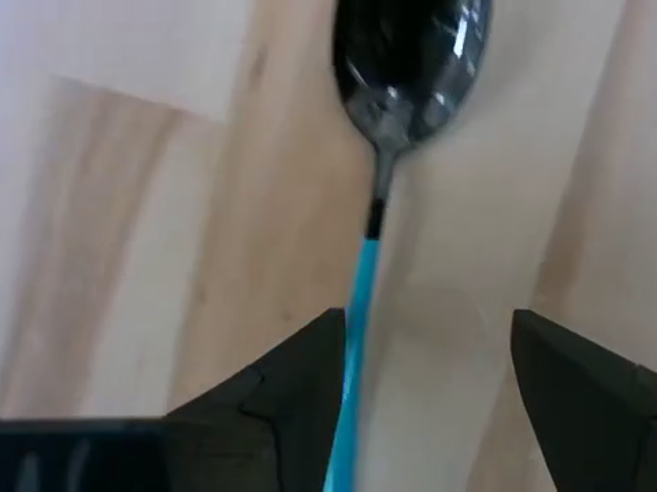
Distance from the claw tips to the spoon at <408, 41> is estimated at 66 millimeters.
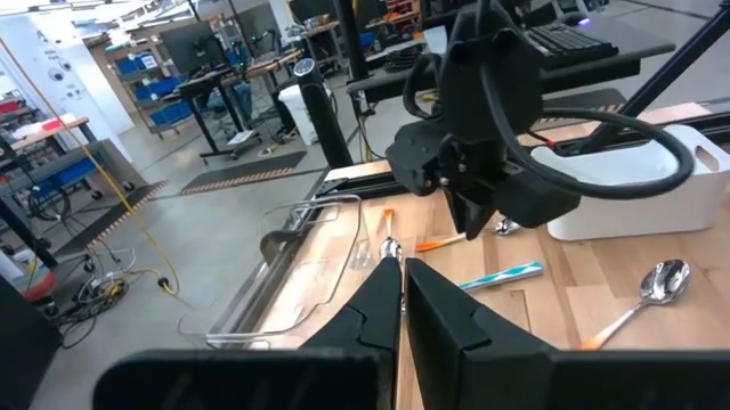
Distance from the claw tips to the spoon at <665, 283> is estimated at 391 millimeters.
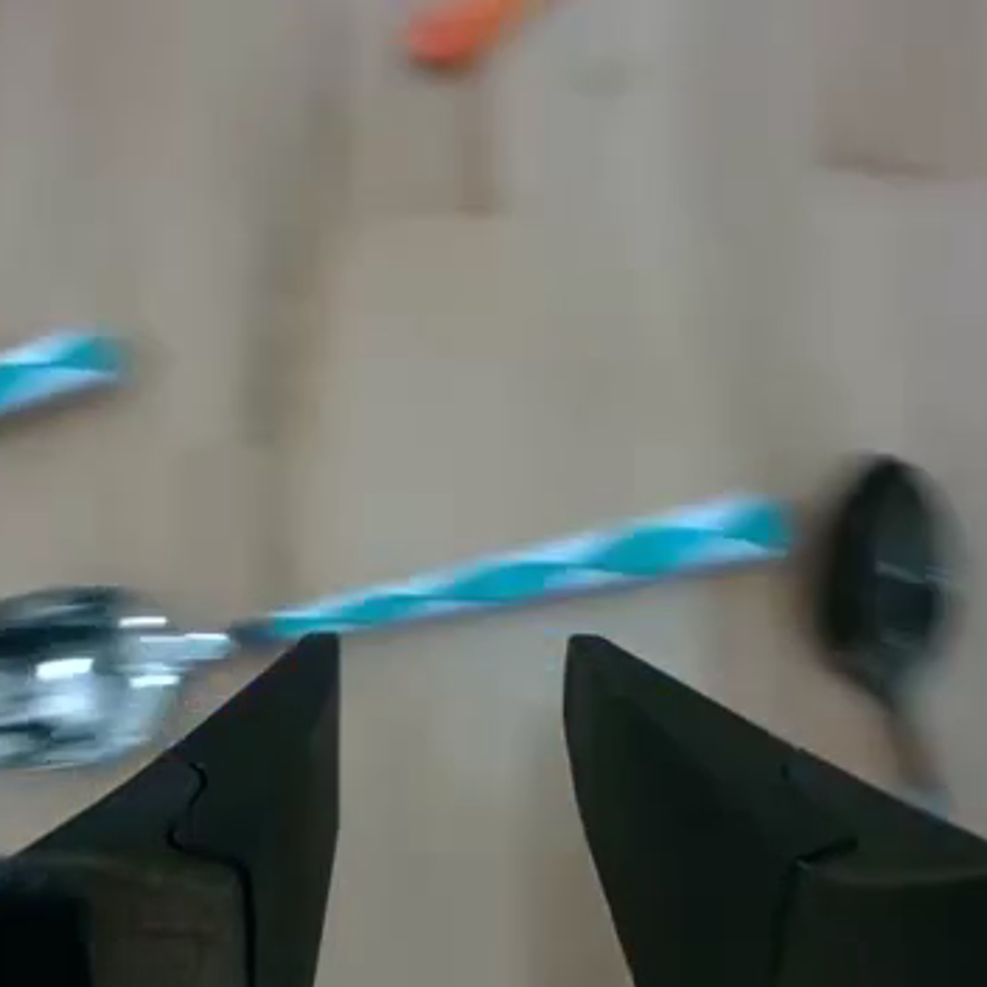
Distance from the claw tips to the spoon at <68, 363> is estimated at 153 millimeters.
